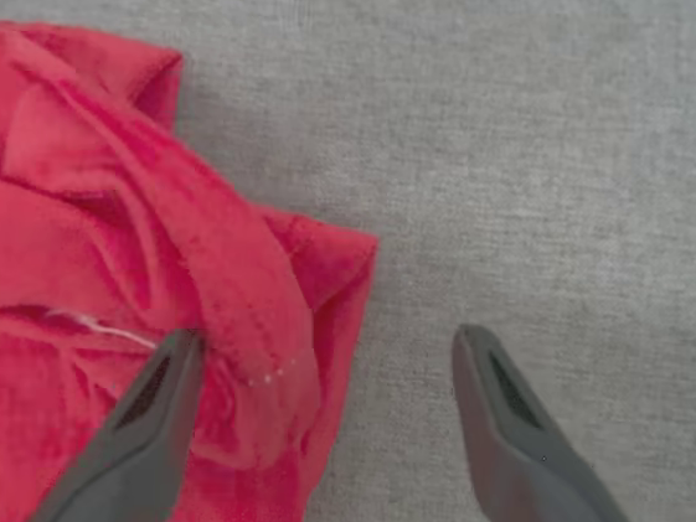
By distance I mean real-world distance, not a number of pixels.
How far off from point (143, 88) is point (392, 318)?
3.06 inches

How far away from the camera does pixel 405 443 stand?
0.466 ft

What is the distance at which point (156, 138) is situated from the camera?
4.05 inches

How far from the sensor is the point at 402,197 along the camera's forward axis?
0.474 ft

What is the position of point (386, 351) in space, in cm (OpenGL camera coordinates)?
(0.9, -2.1, -14.2)

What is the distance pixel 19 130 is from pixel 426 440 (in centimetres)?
10.8

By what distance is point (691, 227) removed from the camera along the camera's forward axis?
143 mm

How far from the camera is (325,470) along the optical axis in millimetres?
142

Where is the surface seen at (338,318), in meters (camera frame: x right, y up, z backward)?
(-0.002, -0.012, -0.130)

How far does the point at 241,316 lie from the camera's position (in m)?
0.101

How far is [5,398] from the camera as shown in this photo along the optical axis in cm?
13.3

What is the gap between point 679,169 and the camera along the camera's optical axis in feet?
0.473

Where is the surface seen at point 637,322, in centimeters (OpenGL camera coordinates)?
(6.5, -1.4, -14.2)

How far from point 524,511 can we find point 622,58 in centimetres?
11.2

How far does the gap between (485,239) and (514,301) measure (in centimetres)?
1.5

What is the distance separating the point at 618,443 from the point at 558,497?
0.244 feet

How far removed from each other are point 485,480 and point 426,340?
5.4 cm

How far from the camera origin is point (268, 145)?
0.479 feet
